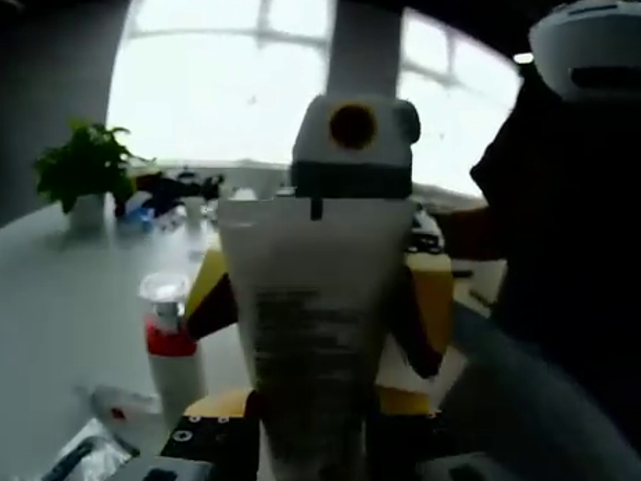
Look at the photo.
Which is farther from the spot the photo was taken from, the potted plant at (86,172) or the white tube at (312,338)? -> My answer is the potted plant.
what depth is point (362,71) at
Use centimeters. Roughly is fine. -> Maybe 218 cm.
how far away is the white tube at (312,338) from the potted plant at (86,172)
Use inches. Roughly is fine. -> Somewhere around 36 in.
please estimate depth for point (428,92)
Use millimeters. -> Looks like 2353 mm.
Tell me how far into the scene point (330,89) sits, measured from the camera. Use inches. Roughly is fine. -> I'd estimate 85 in.
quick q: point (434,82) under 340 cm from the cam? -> Yes
